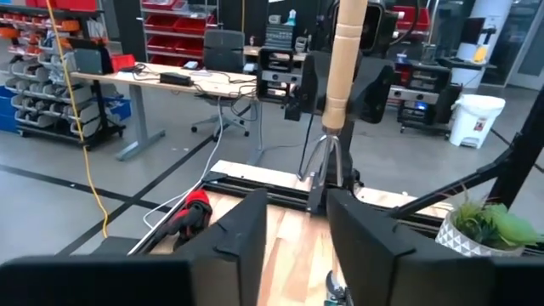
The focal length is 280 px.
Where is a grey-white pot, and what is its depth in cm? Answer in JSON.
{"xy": [452, 239], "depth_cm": 53.9}
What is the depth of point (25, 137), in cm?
286.2
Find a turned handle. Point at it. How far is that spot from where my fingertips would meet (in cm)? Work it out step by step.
Where the fingertips would meet: at (299, 203), depth: about 11.0 cm
Turned handle: at (346, 59), depth: about 18.3 cm
Ahead = object depth - fingertip depth = 18.3 - 11.0 = 7.3 cm
Right of the fingertips: about 3.8 cm
Down from the fingertips: about -8.3 cm
Distance = sqrt(ahead^2 + right^2 + down^2) = sqrt(7.3^2 + 3.8^2 + (-8.3)^2) = 11.7 cm
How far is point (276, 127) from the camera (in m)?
3.59
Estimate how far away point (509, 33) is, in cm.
456.7
